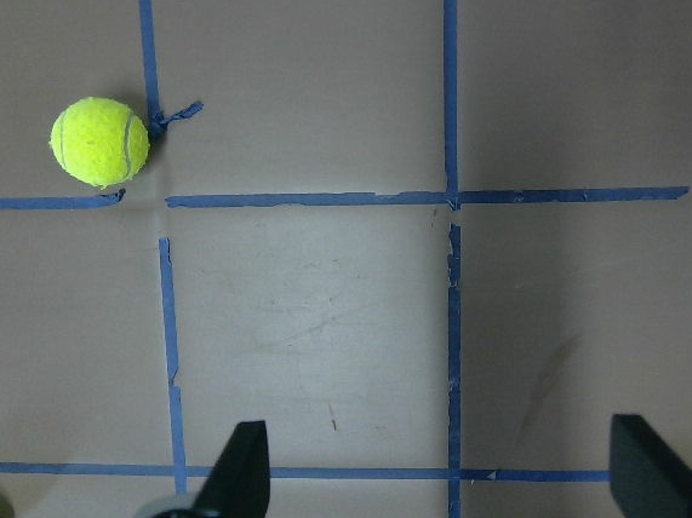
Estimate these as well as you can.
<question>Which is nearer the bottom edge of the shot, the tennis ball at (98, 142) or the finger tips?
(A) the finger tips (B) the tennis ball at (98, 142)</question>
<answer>(A)</answer>
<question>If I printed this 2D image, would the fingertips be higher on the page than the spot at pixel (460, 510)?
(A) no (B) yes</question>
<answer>(B)</answer>
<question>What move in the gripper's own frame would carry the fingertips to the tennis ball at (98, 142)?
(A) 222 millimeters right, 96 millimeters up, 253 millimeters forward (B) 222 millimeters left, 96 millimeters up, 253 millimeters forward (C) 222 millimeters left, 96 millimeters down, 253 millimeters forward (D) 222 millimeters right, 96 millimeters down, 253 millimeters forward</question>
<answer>(B)</answer>
